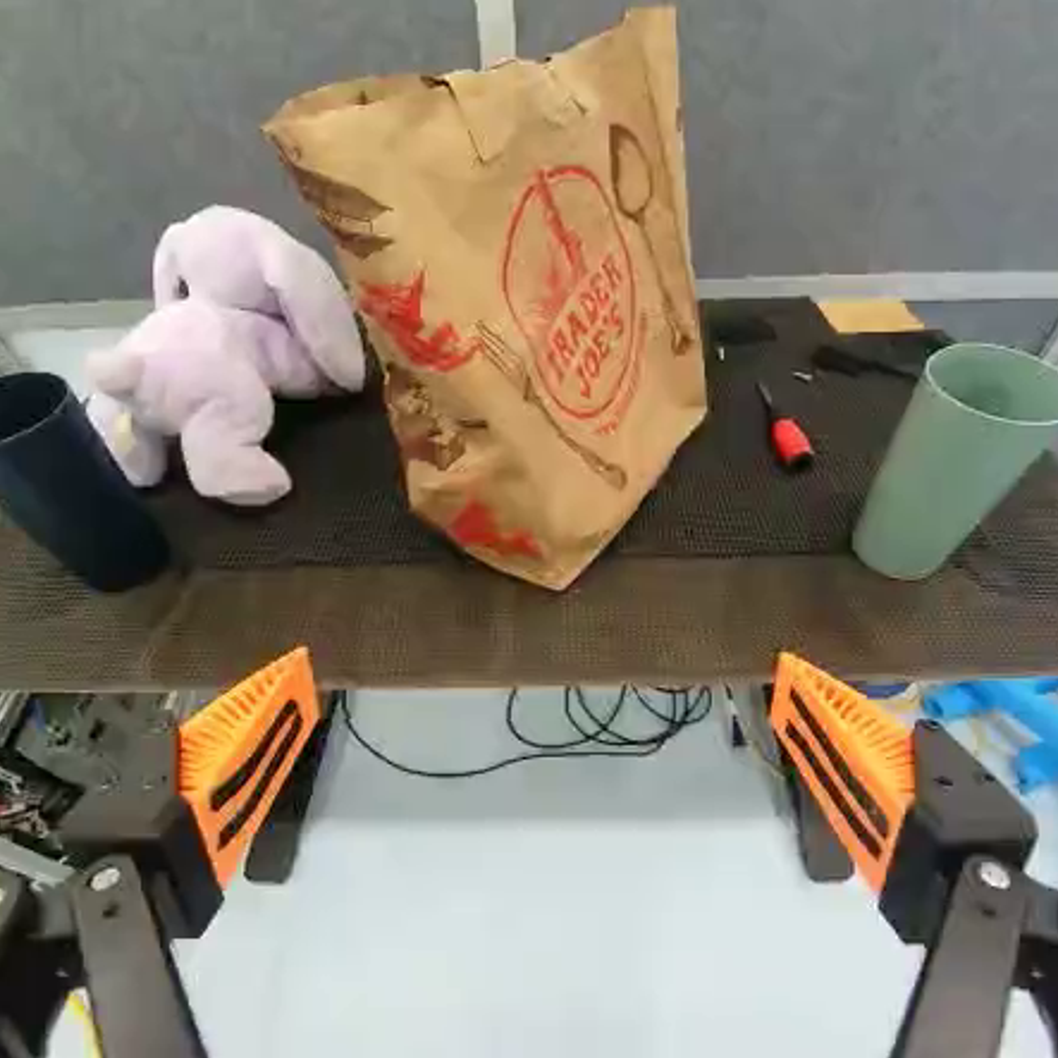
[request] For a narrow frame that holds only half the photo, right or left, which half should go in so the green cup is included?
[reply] right
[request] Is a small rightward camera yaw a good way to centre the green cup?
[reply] yes
